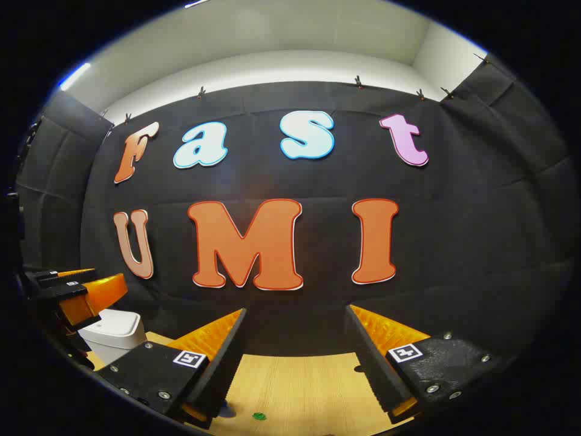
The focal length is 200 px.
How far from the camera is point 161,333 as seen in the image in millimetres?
546

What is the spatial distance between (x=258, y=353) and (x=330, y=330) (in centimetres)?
29.5

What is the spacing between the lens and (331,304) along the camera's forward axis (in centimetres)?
53.1

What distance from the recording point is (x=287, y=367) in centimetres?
48.9

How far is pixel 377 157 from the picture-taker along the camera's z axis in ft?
1.910

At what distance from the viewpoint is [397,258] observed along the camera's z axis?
534 millimetres

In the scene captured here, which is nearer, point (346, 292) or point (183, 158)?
point (346, 292)

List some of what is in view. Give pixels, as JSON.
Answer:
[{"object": "garbage bin", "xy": [114, 334]}, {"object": "bench", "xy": [301, 387]}]

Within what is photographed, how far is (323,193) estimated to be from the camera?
563mm

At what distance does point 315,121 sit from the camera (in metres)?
0.634

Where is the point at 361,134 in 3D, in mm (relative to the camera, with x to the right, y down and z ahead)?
(256, -341, 606)

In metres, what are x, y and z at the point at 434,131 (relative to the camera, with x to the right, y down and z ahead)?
(0.655, -0.455, 0.614)

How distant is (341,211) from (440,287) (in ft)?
1.704

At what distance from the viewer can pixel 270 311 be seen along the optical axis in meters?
0.535

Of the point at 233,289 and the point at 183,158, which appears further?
the point at 183,158

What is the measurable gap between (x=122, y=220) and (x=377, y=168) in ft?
3.230

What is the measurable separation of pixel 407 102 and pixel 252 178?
866 millimetres
